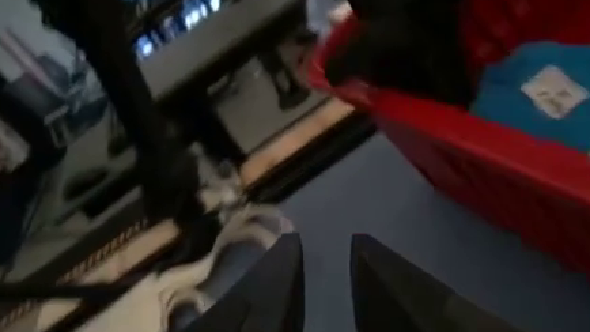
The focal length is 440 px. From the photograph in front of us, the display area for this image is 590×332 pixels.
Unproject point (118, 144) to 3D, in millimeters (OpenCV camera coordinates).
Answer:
(-413, -49, 1025)

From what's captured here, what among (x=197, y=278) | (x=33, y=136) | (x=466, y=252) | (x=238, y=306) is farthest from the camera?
(x=33, y=136)

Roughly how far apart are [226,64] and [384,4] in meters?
0.706

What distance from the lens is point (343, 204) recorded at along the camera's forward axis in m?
0.575

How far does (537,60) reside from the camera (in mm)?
475

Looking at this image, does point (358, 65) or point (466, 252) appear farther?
point (466, 252)

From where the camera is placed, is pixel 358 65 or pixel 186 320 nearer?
pixel 358 65

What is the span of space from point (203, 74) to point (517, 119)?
0.711m

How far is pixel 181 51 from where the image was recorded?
121.3 centimetres

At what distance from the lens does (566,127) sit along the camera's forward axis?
0.414 m

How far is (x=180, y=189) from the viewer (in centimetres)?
60.7

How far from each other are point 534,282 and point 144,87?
0.459 metres

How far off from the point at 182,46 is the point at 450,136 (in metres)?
1.110

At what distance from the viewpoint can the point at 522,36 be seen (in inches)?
20.60

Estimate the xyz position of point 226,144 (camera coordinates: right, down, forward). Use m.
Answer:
(-0.165, -0.050, 1.061)

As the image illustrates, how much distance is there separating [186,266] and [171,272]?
22mm

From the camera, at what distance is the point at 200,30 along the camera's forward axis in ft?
4.224

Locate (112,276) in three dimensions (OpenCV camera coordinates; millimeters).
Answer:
(-303, 183, 718)

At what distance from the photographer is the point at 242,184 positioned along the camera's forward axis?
0.731 meters

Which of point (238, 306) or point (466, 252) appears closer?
point (238, 306)

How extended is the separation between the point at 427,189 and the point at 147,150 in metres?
0.347

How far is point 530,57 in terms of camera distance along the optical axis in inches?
18.91

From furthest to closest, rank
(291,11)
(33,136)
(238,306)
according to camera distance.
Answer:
(33,136)
(291,11)
(238,306)
